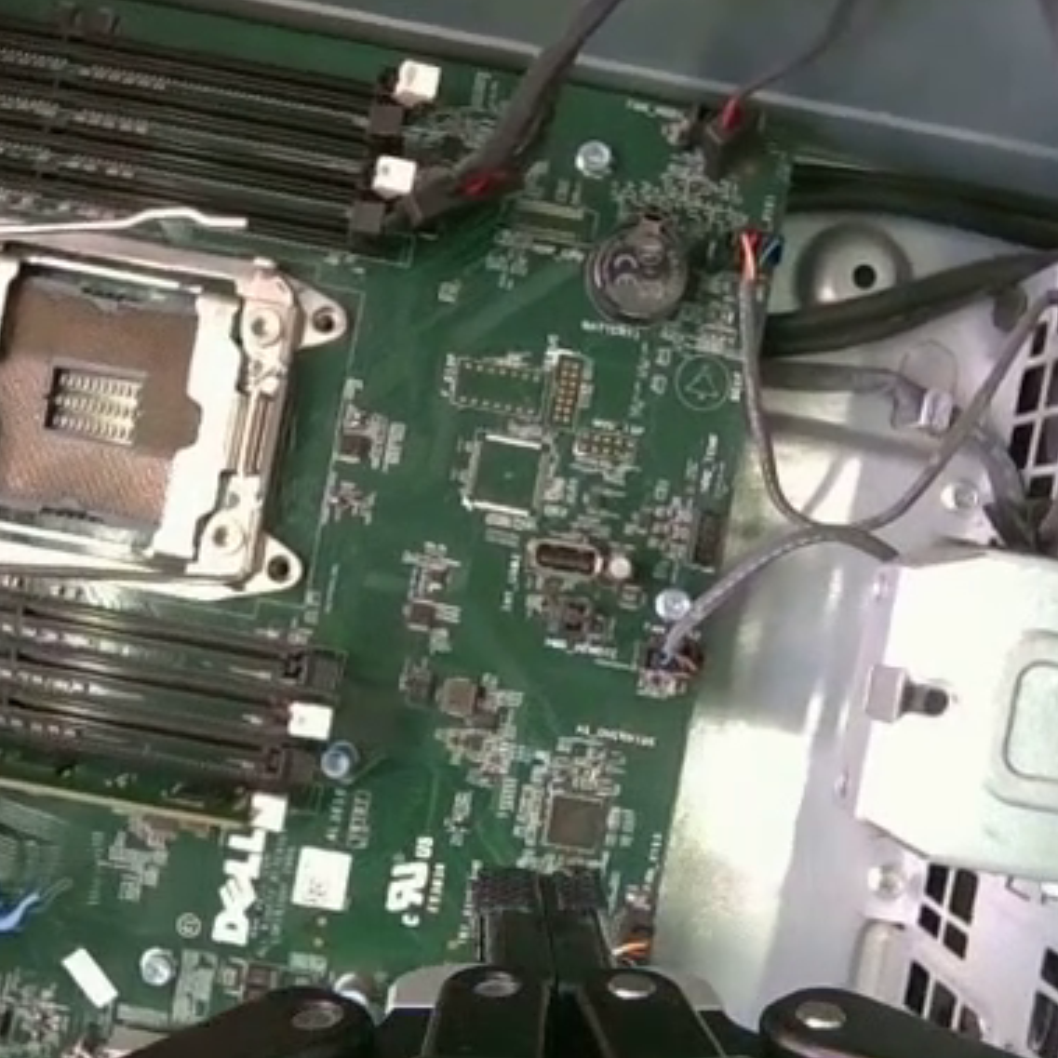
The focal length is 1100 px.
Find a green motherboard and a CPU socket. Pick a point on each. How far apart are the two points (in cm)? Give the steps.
Green motherboard: at (484, 420), depth ~ 24.7 cm
CPU socket: at (93, 378), depth ~ 24.4 cm
Offset in the image plane ~ 8.7 cm
Depth offset = 24.7 - 24.4 = 0.3 cm
Total distance = sqrt(offset in the image plane**2 + depth offset**2) = sqrt(8.7**2 + 0.3**2) = 8.7 cm
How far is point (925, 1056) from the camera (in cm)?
9.5
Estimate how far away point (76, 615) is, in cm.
24.4
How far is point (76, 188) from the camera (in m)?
0.240
